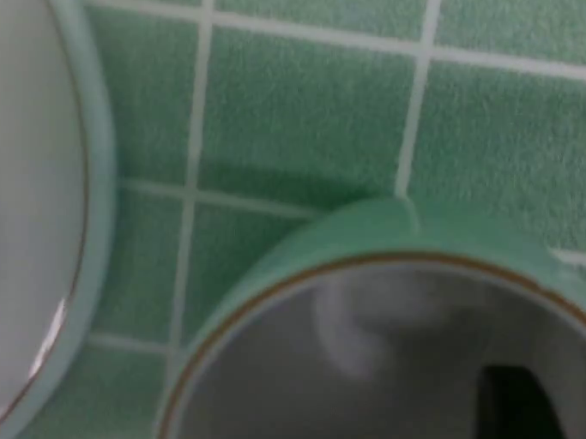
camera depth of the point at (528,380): 101 mm
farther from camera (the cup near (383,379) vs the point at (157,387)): The point at (157,387)
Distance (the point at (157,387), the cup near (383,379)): 62 mm
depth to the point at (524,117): 168 mm
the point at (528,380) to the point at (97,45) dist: 124 mm
